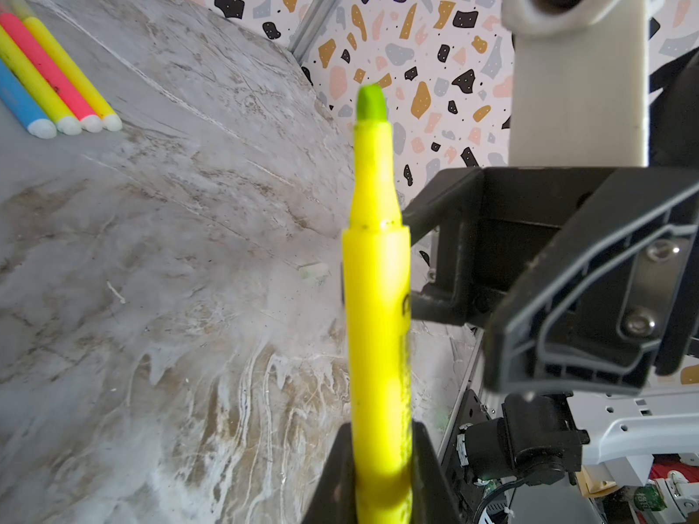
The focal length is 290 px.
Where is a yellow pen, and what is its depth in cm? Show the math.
Location: (375, 237)
Edge pixels: (345, 304), (409, 303)
Span in the image = √((409 - 345)² + (304 - 303)²) = 64 px
Physical span ≈ 1.3 cm
Distance = focal length · physical span / span in the image = 290 · 1.3 / 64 = 5.9 cm
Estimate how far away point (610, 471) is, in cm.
63.2
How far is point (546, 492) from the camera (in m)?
0.526
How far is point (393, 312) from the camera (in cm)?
6.1
